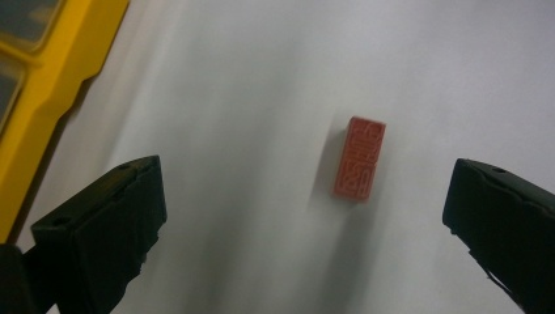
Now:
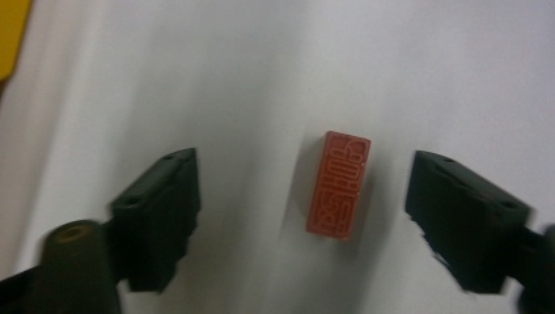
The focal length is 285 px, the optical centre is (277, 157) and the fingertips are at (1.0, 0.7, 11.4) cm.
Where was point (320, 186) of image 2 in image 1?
[345, 157]
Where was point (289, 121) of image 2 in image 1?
[320, 110]
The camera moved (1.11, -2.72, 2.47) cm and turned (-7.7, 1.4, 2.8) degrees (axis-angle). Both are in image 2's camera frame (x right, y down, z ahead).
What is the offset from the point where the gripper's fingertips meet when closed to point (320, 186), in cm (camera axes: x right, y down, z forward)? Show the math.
In image 1: (345, 157)
Lens distortion: small
Corrected for the turn = (345, 157) rotated by (7.7, -1.4, -2.8) degrees = (337, 115)
Disparity in y = 115 − 186 = -71 px
Pixels from centre = 115 − 157 = -42 px
Depth = (focal length × move down − pixels from centre × move ahead) / disparity = (285 × (-2.72) − (-42) × 2.47) / (-71) = (-775.2 − (-103.74)) / (-71) = -671.46 / (-71) = 9.5 cm
Right of the camera = (x − centre x) × depth / focal length = (320 − 277) × 9.5 / 285 = 1.4 cm
Down from the camera = (y − centre y) × depth / focal length = (186 − 157) × 9.5 / 285 = 1.0 cm
Offset = (right, down, depth) − fingertips = (1.4, 1.0, 9.5) − (1.0, 0.7, 11.4) = (0.4, 0.3, -1.9) cm
Between the fingers? yes
